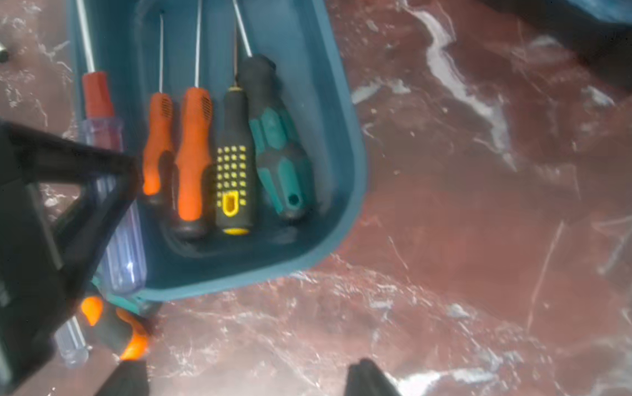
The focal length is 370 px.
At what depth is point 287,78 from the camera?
0.874ft

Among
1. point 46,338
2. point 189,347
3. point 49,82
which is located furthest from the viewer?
point 49,82

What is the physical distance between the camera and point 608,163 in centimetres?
24.5

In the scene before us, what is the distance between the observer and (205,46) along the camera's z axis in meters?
0.28

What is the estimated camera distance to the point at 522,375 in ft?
0.79

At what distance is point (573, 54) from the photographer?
25.0 centimetres

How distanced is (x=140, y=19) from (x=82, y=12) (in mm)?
64

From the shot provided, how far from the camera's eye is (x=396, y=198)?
10.04 inches

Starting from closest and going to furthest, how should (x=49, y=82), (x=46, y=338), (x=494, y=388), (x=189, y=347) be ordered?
(x=46, y=338) < (x=494, y=388) < (x=189, y=347) < (x=49, y=82)

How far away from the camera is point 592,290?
0.786 feet

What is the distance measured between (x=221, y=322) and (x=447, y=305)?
5.65 inches

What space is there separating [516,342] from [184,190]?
0.21 meters

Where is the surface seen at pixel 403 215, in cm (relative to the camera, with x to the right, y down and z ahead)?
(5.2, 0.9, 25.4)

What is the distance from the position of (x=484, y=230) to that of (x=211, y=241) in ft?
0.56

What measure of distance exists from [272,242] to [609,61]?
0.21m

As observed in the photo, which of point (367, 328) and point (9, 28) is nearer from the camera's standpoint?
point (367, 328)

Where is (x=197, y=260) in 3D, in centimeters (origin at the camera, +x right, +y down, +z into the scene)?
(-8.4, 4.0, 25.7)

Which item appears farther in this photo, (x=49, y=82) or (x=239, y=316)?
(x=49, y=82)

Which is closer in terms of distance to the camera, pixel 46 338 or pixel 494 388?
pixel 46 338

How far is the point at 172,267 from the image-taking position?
0.24 m

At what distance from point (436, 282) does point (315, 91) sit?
0.14 metres

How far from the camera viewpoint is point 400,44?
26.3cm

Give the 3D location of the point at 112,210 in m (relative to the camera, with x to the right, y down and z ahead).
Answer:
(-0.094, 0.006, 0.158)
